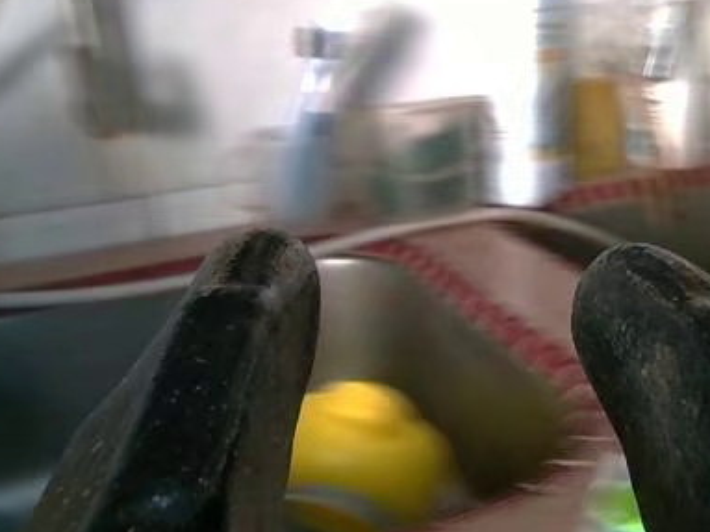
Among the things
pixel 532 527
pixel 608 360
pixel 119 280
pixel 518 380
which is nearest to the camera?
pixel 608 360

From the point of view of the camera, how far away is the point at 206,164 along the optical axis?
622 millimetres

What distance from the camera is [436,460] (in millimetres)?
463

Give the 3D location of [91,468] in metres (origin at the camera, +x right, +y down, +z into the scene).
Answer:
(-0.021, 0.016, 0.062)

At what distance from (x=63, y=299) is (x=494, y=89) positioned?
36.2cm

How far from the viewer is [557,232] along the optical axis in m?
0.62

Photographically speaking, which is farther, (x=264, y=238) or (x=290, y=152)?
(x=290, y=152)

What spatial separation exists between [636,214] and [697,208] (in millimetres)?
75

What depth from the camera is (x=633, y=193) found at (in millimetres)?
673

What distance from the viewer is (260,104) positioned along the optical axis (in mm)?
621

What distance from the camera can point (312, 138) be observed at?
0.57 m

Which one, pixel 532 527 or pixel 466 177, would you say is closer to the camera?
pixel 532 527

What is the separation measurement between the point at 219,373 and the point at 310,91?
51.1 cm

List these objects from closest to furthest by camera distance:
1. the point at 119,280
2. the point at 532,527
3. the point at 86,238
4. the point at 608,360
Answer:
the point at 608,360
the point at 532,527
the point at 119,280
the point at 86,238

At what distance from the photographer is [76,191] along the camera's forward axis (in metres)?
0.59

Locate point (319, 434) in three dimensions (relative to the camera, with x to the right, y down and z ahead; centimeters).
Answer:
(-2.0, 9.7, 44.4)

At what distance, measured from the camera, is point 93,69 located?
0.54 meters

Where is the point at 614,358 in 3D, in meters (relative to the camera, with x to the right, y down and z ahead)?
(0.033, 0.012, 0.093)

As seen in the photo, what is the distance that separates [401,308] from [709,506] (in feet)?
1.60

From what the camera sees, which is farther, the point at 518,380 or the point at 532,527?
the point at 518,380

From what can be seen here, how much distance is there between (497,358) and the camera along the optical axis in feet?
1.44

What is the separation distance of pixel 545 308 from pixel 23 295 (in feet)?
1.15

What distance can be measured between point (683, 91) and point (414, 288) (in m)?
0.35
